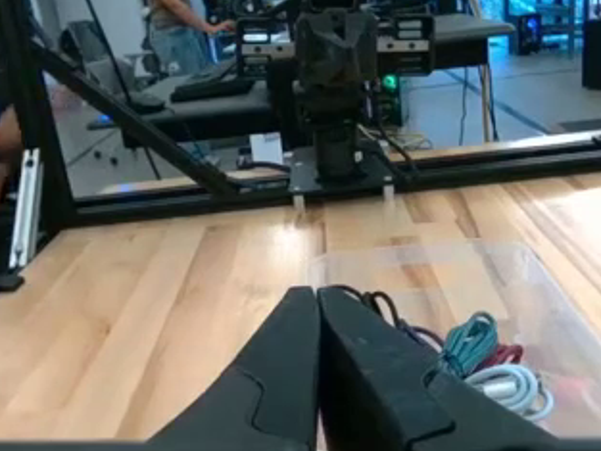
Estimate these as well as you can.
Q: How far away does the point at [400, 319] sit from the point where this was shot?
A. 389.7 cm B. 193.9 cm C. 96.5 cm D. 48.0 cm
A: D. 48.0 cm
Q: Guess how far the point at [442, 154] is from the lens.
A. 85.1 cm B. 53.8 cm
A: A. 85.1 cm
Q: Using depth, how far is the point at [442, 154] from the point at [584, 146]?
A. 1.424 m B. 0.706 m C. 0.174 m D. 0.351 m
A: C. 0.174 m
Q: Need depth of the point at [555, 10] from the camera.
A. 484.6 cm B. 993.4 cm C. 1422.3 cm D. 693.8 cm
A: A. 484.6 cm
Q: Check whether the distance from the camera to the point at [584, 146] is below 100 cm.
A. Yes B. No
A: A. Yes
